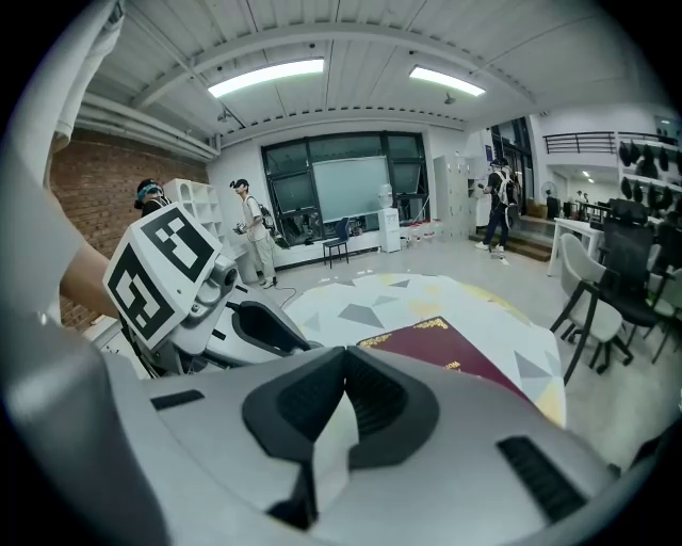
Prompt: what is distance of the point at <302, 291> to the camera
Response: Looking through the camera, the point at <302, 291> is about 7 ft away.

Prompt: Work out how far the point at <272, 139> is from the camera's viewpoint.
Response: The point at <272, 139> is at a depth of 8 ft.

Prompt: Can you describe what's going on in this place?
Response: This is a bright indoor workspace with a brick wall, large dark-framed windows and strip lights on the ceiling. A gripper is in the foreground over a round table with a geometric pattern, and a second device with black-and-white markers is beside it. A few people wearing gear on their heads or backs are standing further back in the room.

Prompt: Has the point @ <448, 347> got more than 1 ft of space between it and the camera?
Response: nope

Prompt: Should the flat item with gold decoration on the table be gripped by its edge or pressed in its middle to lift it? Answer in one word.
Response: Edge

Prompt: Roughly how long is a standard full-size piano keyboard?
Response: A standard 88-key piano keyboard is about 1.2 metres long.

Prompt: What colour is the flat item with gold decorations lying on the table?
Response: Dark red, or maroon

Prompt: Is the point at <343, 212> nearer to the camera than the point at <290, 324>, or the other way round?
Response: Looking at the point at <290, 324> and the point at <343, 212>, the camera sits closer to the point at <290, 324>.

